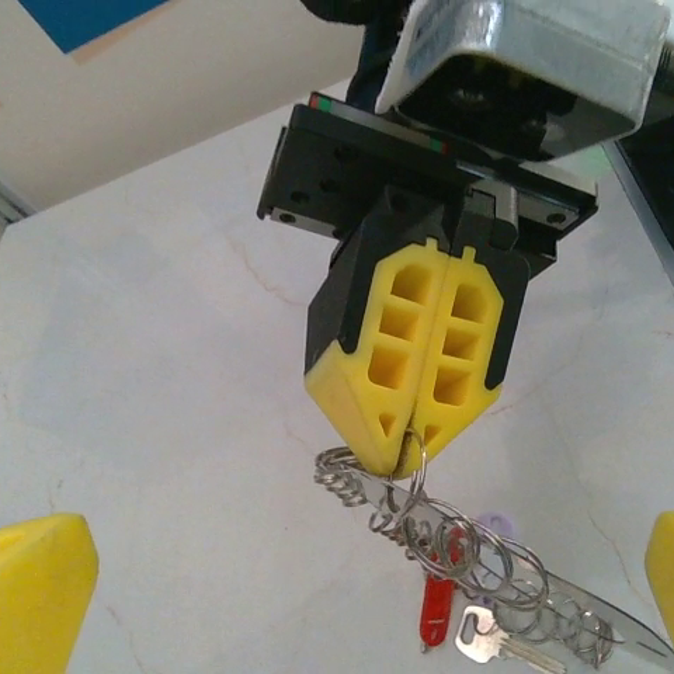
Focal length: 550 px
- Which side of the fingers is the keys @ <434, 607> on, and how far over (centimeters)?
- From here, 3.6 cm right.
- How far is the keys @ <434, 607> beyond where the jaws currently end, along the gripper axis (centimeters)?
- The keys @ <434, 607> is 12.9 cm ahead.
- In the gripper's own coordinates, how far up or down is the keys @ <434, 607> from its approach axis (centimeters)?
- It's 18.1 cm down.
